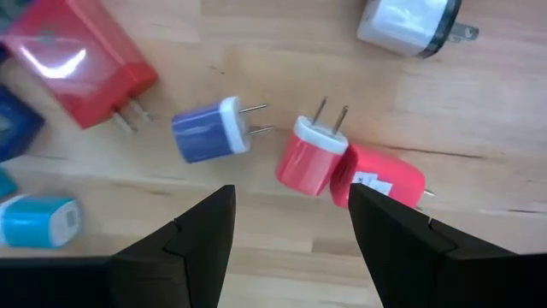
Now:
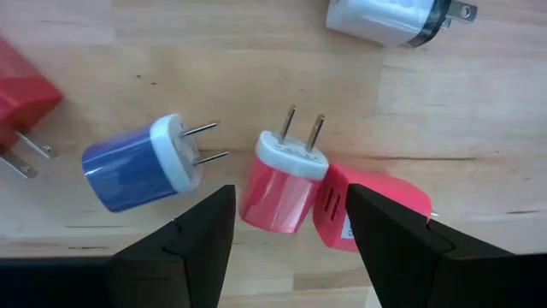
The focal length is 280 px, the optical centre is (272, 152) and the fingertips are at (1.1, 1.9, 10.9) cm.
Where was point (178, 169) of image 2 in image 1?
[236, 136]
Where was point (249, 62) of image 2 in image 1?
[295, 62]
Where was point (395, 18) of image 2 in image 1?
[408, 35]
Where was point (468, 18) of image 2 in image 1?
[471, 37]
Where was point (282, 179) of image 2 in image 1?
[311, 151]
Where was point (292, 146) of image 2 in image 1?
[321, 128]
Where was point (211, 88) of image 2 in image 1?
[265, 79]
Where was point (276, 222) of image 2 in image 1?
[303, 185]
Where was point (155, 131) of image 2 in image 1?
[223, 107]
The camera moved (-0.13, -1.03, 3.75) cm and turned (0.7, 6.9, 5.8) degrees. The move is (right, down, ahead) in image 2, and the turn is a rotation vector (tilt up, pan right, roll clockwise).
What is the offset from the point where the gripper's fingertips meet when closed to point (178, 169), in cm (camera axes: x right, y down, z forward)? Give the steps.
Match in image 1: (236, 136)
Lens distortion: small
Without the rotation = (236, 136) rotated by (-0.7, -6.9, -5.8) degrees = (200, 145)
Shift in y = 145 - 169 = -24 px
Pixels from centre = 145 - 152 = -7 px
Depth = (focal length * move down - pixels from centre * move ahead) / shift = (280 * (-1.03) - (-7) * 3.75) / (-24) = (-288.4 - (-26.25)) / (-24) = -262.15 / (-24) = 10.9 cm
Right of the camera = (x - centre x) * depth / focal length = (178 - 272) * 10.9 / 280 = -3.7 cm
Down from the camera = (y - centre y) * depth / focal length = (169 - 152) * 10.9 / 280 = 0.7 cm
Offset = (right, down, depth) - fingertips = (-3.7, 0.7, 10.9) - (1.1, 1.9, 10.9) = (-4.8, -1.2, 0.0) cm
If I closed now, would that point be between the fingertips? maybe
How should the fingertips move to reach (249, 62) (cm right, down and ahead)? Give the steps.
Match in image 1: (295, 62)
Lens distortion: small
Without the rotation = (295, 62) rotated by (-0.7, -6.9, -5.8) degrees = (252, 66)
Shift in y = 66 - 62 = 4 px, too small to triangulate
Depth by eye ~ 11.9 cm
Right of the camera = (x - centre x) * depth / focal length = (249 - 272) * 11.9 / 280 = -1.0 cm
Down from the camera = (y - centre y) * depth / focal length = (62 - 152) * 11.9 / 280 = -3.8 cm
Offset = (right, down, depth) - fingertips = (-1.0, -3.8, 11.9) - (1.1, 1.9, 10.9) = (-2.1, -5.7, 1.0) cm
If I closed now, would that point be between the fingertips? no
